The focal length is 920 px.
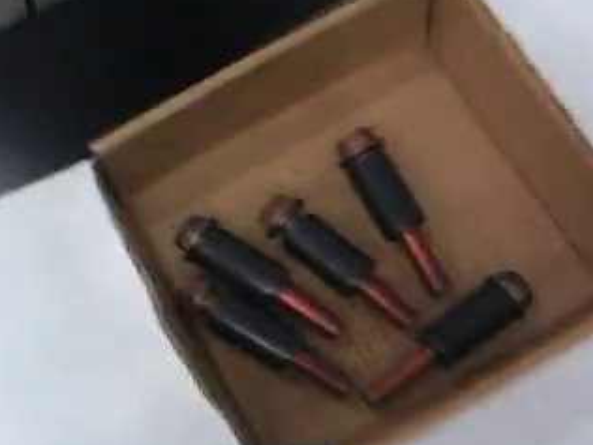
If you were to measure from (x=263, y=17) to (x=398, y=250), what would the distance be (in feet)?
0.390

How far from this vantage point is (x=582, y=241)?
35.5 centimetres

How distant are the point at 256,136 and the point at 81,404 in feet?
0.418

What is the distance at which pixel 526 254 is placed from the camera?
365 mm

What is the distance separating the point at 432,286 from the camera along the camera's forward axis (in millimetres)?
354

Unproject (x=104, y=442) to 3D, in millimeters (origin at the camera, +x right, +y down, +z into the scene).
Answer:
(-72, 82, 341)

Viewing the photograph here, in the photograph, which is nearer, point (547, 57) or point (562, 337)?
point (562, 337)

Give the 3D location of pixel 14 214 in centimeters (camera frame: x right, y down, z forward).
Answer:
(-11.4, -0.3, 37.1)

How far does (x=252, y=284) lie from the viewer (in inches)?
13.58

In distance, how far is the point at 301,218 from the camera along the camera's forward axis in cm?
35.9

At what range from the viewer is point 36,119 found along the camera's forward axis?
0.387 metres

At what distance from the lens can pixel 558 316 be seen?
357mm

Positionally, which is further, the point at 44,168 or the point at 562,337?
the point at 44,168

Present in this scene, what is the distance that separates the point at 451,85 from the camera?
38.6 cm

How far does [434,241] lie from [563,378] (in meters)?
0.070

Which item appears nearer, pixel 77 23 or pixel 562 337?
pixel 562 337

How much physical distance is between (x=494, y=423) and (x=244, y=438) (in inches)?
3.68

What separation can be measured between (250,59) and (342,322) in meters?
0.106

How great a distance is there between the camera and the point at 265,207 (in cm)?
37.0

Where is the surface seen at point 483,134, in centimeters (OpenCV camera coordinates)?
(7.6, -3.6, 38.0)

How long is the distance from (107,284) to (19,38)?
119 millimetres
